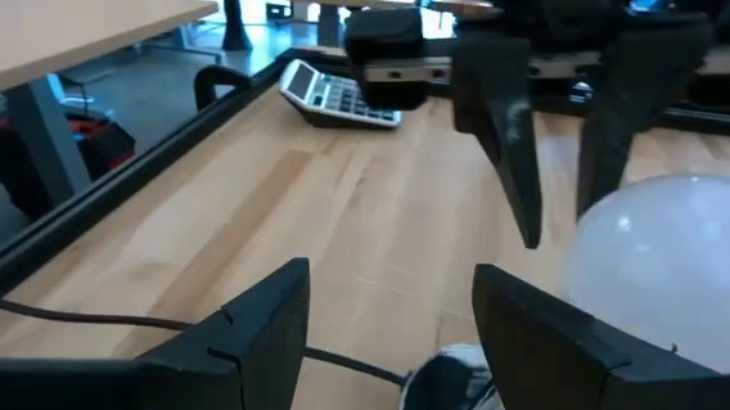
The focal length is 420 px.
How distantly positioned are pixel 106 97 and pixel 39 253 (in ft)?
8.808

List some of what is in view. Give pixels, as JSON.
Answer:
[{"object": "lightbulb", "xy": [672, 278]}]

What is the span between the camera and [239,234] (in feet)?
1.074

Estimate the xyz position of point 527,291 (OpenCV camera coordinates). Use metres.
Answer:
(0.034, 0.018, 0.086)

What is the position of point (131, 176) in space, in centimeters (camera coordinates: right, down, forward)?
(-20.7, -2.5, 36.3)

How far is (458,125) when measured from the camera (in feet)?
0.679

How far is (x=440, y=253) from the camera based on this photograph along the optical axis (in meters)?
0.321

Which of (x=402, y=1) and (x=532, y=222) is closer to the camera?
(x=532, y=222)

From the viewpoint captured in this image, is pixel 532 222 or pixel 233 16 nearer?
pixel 532 222

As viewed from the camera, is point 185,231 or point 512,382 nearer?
point 512,382

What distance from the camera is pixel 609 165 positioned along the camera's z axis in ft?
0.507

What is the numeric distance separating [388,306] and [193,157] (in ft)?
0.877

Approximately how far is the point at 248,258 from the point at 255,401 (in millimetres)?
250

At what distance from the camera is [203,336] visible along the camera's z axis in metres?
0.065

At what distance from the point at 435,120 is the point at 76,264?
402 mm

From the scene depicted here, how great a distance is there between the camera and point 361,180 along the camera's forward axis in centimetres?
40.1

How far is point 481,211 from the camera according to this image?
0.369 metres

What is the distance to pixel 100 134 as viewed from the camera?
4.308 feet
